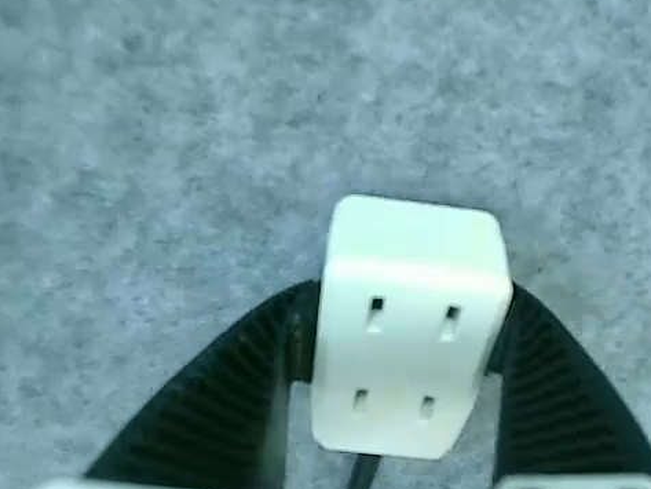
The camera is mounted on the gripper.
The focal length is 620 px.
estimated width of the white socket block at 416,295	0.033 m
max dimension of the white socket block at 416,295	0.056 m
